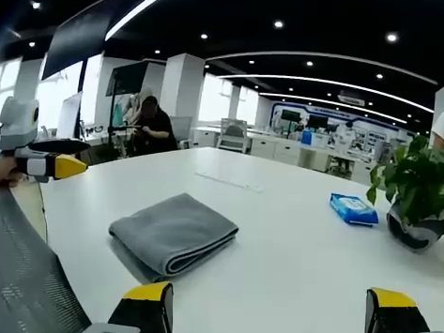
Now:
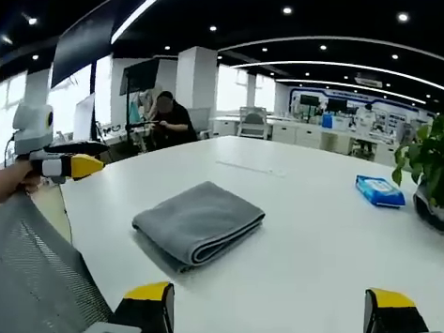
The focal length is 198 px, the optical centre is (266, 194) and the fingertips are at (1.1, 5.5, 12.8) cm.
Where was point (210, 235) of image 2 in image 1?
[185, 247]
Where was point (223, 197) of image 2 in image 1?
[199, 210]
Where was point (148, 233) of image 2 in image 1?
[124, 240]
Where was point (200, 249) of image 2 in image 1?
[174, 259]
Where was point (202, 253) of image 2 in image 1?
[176, 264]
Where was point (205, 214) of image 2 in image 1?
[180, 225]
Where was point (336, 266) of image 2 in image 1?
[309, 282]
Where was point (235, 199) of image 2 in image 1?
[210, 212]
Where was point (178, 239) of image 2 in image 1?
[154, 249]
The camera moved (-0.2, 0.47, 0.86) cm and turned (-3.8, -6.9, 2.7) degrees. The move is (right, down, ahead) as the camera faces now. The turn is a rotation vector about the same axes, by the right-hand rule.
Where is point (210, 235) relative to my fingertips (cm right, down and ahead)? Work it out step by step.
Same point in image 1: (185, 247)
Lens distortion: small
Without the rotation = (185, 247) rotated by (3.8, 6.9, -2.7) degrees = (215, 234)
Shift in x = 215 - 210 = 5 px, too small to triangulate
Depth by eye ≈ 26.9 cm
Right of the camera ≈ -7.9 cm
Down from the camera ≈ 5.9 cm
Offset = (right, down, depth) - fingertips = (-7.9, 5.9, 26.9) - (1.1, 5.5, 12.8) = (-9.0, 0.4, 14.1) cm
Is that point where the fingertips would close? no
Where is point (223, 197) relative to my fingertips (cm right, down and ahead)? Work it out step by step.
Same point in image 1: (199, 210)
Lens distortion: small
Without the rotation = (199, 210) rotated by (3.8, 6.9, -2.7) degrees = (225, 199)
Shift in x = 225 - 223 = 2 px, too small to triangulate
Depth by eye ≈ 37.0 cm
Right of the camera = (x - centre x) · depth / focal length = (223 - 266) · 37.0 / 198 = -8.0 cm
Down from the camera = (y - centre y) · depth / focal length = (197 - 194) · 37.0 / 198 = 0.6 cm
Offset = (right, down, depth) - fingertips = (-8.0, 0.6, 37.0) - (1.1, 5.5, 12.8) = (-9.1, -4.9, 24.2) cm
Is that point where the fingertips would close? no
